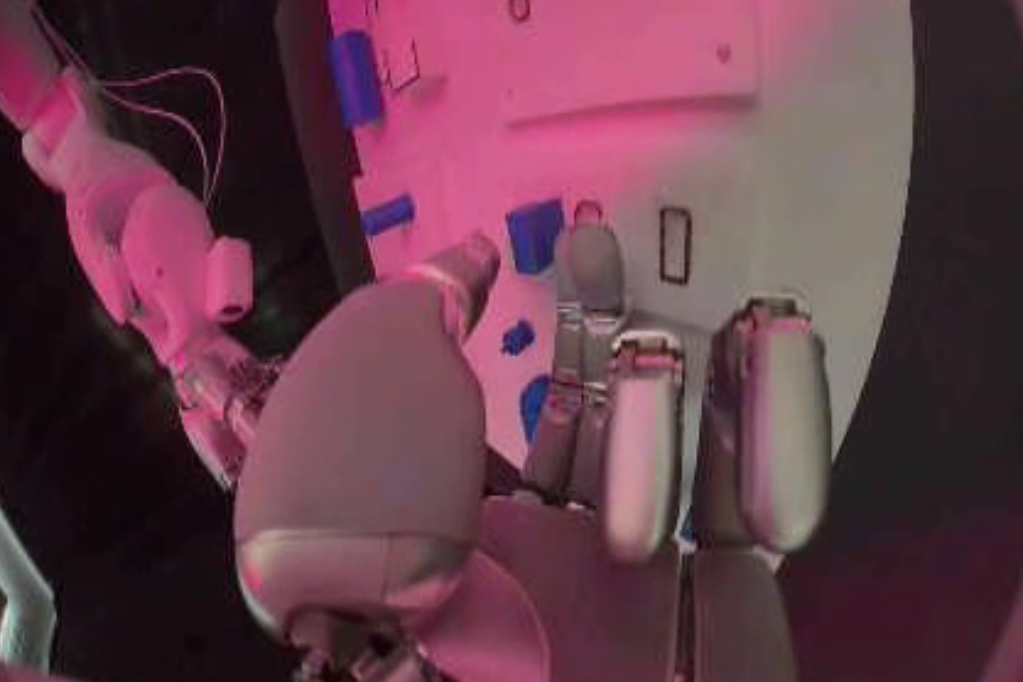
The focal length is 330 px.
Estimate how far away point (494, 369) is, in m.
0.254
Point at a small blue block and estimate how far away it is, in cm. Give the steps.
Location: (352, 57)
Edges: (347, 32), (364, 123)
Span in the image = sqrt((364 - 347)**2 + (123 - 32)**2) = 93 px
Actual span ~ 6.1 cm
Depth = focal length * actual span / span in the image = 330 * 6.1 / 93 = 21.6 cm
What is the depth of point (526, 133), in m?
0.148
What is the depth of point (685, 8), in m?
0.077
